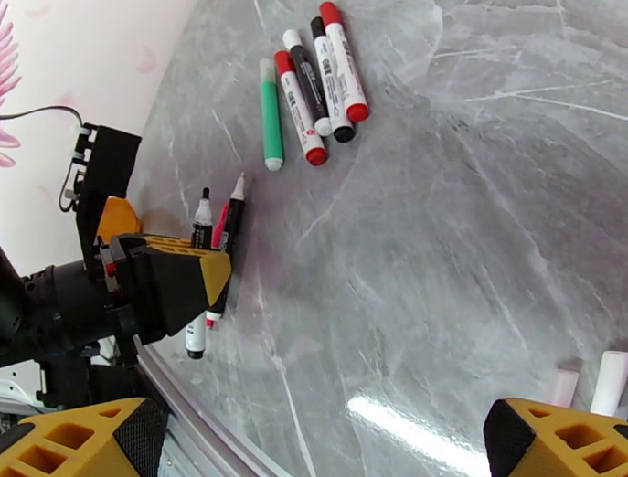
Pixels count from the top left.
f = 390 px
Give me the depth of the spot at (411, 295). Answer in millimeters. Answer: 225
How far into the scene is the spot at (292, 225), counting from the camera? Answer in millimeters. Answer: 309
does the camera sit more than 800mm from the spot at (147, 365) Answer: No
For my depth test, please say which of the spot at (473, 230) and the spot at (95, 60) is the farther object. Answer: spot at (95, 60)
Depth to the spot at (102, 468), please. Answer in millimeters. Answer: 61
